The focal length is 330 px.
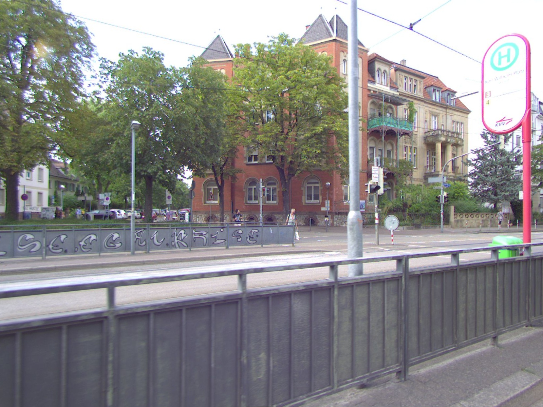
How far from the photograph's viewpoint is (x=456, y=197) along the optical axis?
3241 centimetres

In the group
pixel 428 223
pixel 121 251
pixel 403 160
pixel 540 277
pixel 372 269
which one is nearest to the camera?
pixel 540 277

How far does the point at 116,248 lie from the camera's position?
34.1 ft

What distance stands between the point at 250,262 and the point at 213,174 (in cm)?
2381

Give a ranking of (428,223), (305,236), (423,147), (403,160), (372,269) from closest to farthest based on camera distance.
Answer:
(372,269)
(305,236)
(428,223)
(403,160)
(423,147)

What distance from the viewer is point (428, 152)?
1552 inches

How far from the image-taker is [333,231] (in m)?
22.8

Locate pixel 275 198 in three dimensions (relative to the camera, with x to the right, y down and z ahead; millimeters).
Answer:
(370, -439, 33833)

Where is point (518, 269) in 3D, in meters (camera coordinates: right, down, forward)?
(2.73, 0.71, 3.74)

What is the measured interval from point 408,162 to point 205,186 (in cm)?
2112

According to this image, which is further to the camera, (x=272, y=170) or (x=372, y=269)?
(x=272, y=170)

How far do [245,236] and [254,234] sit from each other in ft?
1.18

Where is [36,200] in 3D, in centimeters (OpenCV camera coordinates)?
(-3026, -38, 4243)

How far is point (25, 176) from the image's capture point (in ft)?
130

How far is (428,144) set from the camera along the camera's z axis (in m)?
39.4

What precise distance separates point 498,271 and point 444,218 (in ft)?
101

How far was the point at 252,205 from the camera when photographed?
34619 mm

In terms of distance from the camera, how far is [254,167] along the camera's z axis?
3465 centimetres

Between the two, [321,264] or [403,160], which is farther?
[403,160]

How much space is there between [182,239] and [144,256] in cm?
266

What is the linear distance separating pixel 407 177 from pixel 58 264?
3583 cm

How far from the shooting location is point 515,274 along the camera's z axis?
3712mm

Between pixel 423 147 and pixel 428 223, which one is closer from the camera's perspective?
pixel 428 223
